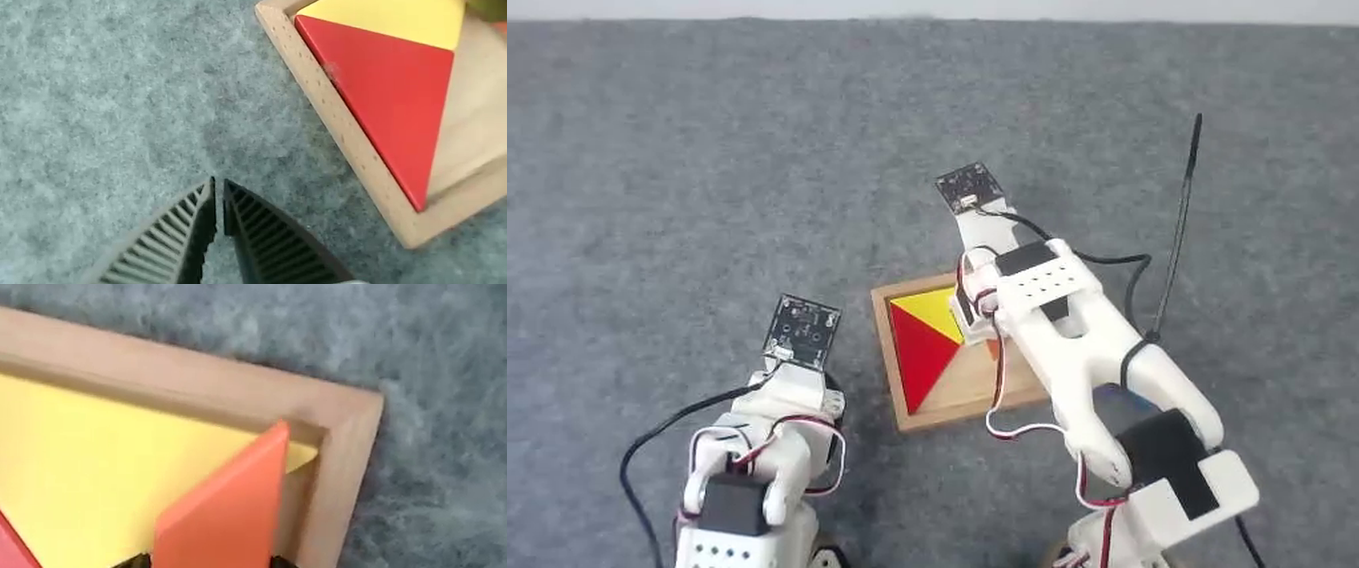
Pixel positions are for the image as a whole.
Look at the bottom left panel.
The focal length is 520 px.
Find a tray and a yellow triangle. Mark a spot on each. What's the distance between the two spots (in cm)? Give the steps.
Tray: pixel (345, 477), depth ≈ 12.0 cm
Yellow triangle: pixel (76, 459), depth ≈ 12.3 cm
Offset in the image plane ≈ 6.3 cm
Depth offset = 12.3 - 12.0 = 0.3 cm
Distance = √(offset in the image plane² + depth offset²) = √(6.3² + 0.3²) = 6.3 cm
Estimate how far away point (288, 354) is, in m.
0.122
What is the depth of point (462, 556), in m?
0.133
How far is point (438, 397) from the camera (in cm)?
12.4
